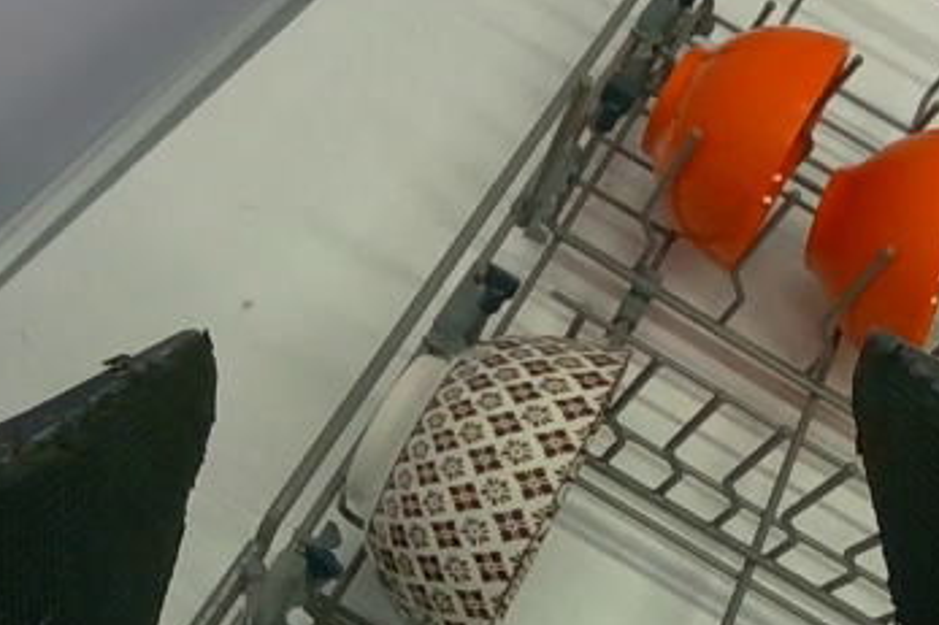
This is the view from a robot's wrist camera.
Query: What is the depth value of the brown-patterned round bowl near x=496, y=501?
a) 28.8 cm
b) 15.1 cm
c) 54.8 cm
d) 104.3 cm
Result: a
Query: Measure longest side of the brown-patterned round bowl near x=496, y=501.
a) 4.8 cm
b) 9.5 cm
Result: b
